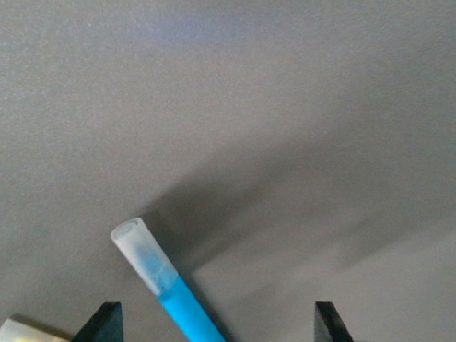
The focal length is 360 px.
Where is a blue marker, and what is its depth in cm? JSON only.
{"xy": [133, 238], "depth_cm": 15.8}
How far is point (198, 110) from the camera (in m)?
0.142
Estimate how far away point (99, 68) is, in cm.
13.0
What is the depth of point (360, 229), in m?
0.179
